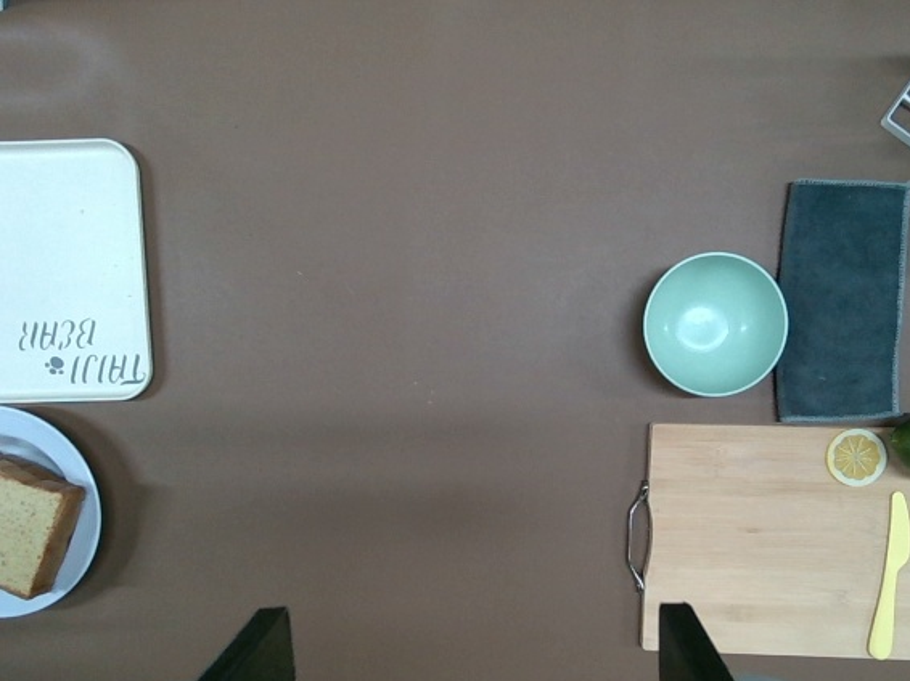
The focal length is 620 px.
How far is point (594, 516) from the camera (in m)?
0.641
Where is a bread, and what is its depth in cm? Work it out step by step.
Location: (40, 505)
Edges: (42, 468), (42, 593)
Size in pixels = 593 - 468 = 125 px
Physical size ≈ 12.3 cm
Distance from the camera = focal length * physical size / size in pixels = 620 * 12.3 / 125 = 61.0 cm
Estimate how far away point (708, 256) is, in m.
0.578
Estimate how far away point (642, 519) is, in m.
0.636
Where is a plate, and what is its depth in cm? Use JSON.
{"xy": [29, 437], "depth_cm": 62.6}
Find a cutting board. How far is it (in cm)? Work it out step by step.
Location: (774, 546)
Edges: (804, 654), (814, 428)
Size in pixels = sqrt((814 - 804)^2 + (654 - 428)^2) = 226 px
Physical size ≈ 23.4 cm
Distance from the camera = focal length * physical size / size in pixels = 620 * 23.4 / 226 = 64.2 cm
